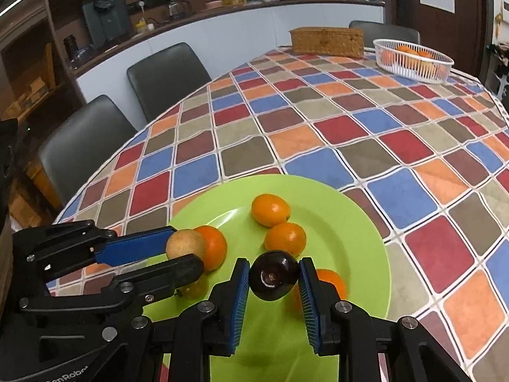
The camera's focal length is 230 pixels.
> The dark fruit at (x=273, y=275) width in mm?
24
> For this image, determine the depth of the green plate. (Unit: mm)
128
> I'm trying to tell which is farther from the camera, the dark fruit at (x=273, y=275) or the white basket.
white basket
